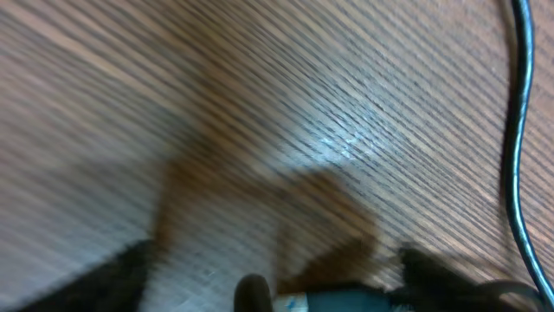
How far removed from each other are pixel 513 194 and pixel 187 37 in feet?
0.461

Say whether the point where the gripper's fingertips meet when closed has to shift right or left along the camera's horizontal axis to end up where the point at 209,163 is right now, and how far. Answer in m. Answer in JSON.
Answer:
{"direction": "left", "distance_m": 0.023}

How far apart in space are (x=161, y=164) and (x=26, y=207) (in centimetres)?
4.7

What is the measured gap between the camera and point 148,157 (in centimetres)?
9.6

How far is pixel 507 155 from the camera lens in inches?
4.45

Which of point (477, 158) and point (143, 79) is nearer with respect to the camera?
point (143, 79)

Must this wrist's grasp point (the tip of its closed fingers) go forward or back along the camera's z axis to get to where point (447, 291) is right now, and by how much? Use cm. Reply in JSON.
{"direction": "back", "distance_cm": 2.2}

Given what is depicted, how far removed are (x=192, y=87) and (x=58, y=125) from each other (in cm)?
4.5

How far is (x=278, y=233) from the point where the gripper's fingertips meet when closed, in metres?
0.013

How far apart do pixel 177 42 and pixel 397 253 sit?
11.5cm

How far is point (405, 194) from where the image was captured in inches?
4.36

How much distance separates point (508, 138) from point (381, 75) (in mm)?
61

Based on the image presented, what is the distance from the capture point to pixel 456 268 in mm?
120

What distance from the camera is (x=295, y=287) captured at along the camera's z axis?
4.39 inches

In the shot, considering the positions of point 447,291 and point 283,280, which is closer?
point 447,291

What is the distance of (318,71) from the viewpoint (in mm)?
99

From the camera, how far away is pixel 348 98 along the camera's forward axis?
0.102 m

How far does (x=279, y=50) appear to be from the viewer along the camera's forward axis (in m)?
0.096

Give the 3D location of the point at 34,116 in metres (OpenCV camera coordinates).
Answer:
(-0.079, -0.013, 0.090)

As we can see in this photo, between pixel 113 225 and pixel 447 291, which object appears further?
pixel 113 225

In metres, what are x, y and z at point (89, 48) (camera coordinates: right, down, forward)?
(-0.060, -0.035, 0.089)

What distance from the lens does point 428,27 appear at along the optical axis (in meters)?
0.101

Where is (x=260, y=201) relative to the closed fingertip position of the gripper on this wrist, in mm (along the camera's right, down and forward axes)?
(-5, -17, 9)

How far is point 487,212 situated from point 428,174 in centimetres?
3.4

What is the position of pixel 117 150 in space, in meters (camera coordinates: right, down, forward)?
(-0.054, -0.002, 0.095)
